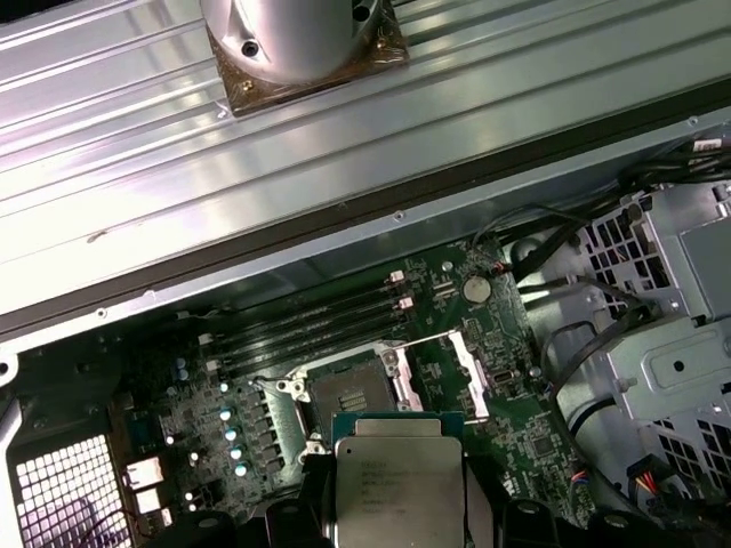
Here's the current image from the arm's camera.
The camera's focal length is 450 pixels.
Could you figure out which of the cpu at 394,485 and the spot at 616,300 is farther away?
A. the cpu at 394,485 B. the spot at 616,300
B
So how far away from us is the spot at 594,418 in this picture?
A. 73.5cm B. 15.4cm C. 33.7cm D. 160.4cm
C
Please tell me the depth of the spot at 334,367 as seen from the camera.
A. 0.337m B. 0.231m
A
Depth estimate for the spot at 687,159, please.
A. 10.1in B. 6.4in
A
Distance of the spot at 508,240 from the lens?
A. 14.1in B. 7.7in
A
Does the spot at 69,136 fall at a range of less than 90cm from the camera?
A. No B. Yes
B
